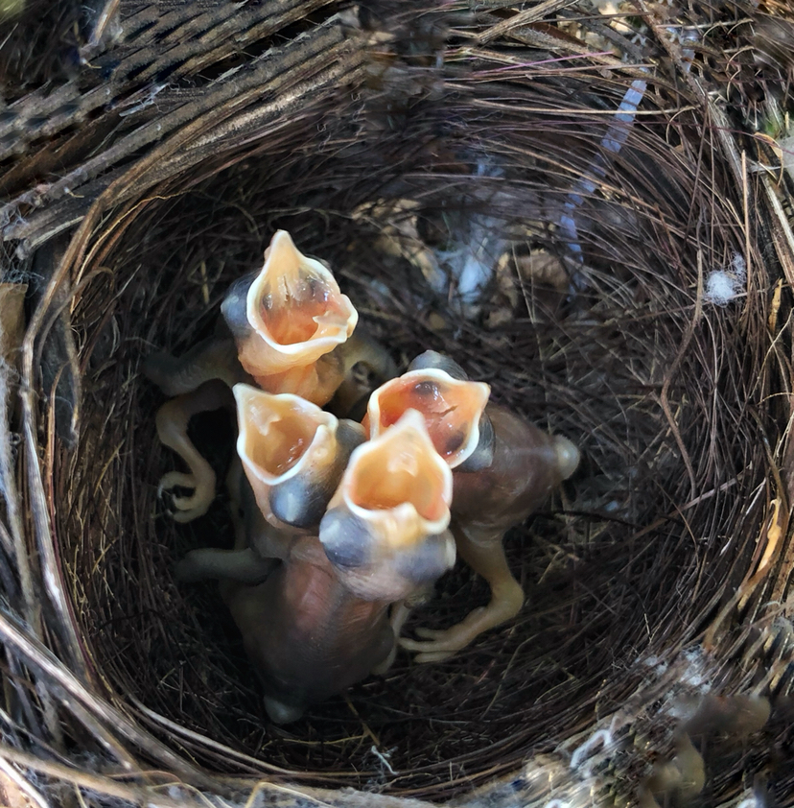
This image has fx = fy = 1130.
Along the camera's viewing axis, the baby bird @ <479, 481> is 11.7 centimetres out.
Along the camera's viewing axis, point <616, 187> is 12.3 centimetres out.
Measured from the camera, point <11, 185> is 9.8 centimetres away.
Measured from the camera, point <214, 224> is 12.0 centimetres away.
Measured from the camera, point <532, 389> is 13.3 centimetres away.
